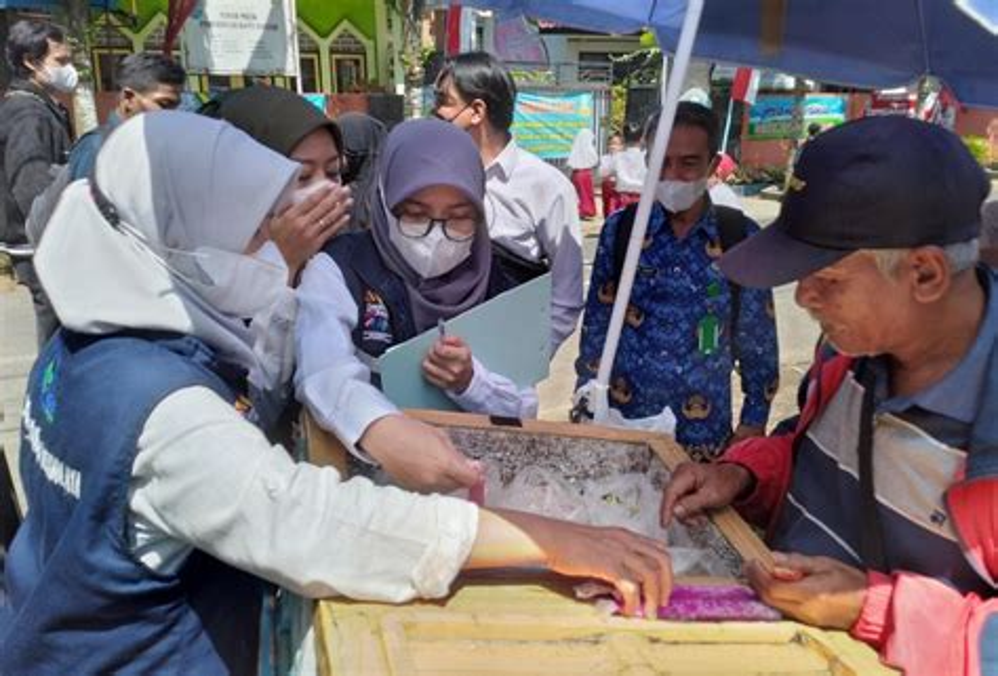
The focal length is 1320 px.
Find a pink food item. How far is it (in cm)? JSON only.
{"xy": [695, 603], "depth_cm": 130.6}
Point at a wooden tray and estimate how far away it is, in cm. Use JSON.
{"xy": [569, 458], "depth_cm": 164.1}
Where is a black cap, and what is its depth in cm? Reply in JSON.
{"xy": [866, 199], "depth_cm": 129.6}
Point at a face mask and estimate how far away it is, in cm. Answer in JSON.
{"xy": [236, 281], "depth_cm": 145.7}
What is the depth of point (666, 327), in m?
2.322
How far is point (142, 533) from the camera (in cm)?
130.2
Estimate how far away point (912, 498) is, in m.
1.321
